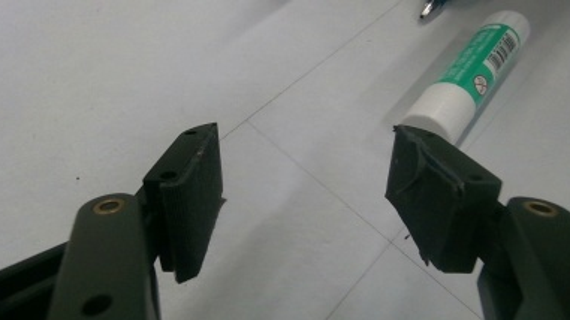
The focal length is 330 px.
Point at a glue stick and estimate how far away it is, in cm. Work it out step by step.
Location: (442, 112)
Opposite edges: (453, 63), (490, 89)
Size in pixels = sqrt((490 - 453)^2 + (89 - 63)^2) = 45 px
Physical size ≈ 2.1 cm
Depth = focal length * physical size / size in pixels = 330 * 2.1 / 45 = 15.4 cm
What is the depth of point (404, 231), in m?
0.141
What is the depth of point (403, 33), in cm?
20.0
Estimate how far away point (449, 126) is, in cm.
14.0
